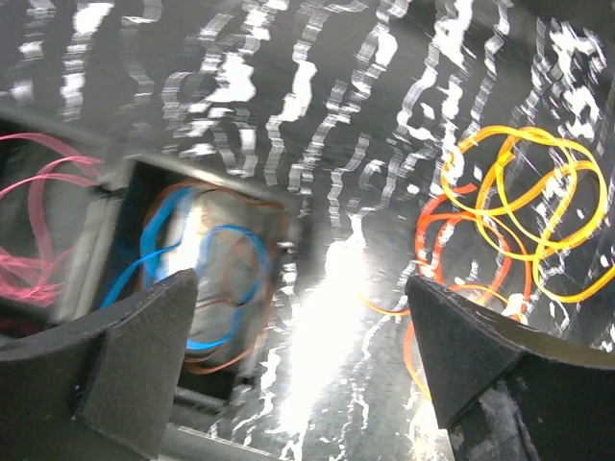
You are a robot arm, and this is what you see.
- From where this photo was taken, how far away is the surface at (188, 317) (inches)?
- 5.4 inches
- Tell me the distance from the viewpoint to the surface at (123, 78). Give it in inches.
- 11.8 inches
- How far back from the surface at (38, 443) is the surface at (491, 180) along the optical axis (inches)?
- 10.3 inches
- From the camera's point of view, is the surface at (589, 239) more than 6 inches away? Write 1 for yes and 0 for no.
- 1
